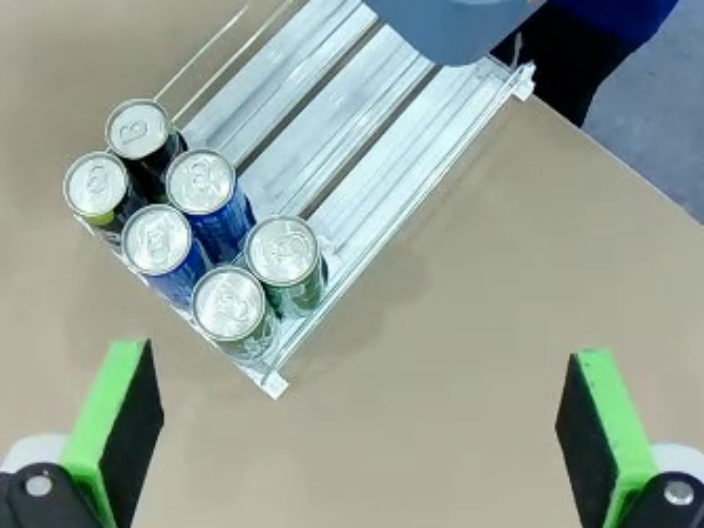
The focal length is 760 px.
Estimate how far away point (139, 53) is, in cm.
74.5
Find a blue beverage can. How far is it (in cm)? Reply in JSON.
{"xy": [164, 255], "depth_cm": 52.0}
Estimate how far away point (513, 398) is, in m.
0.614
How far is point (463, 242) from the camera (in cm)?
66.7
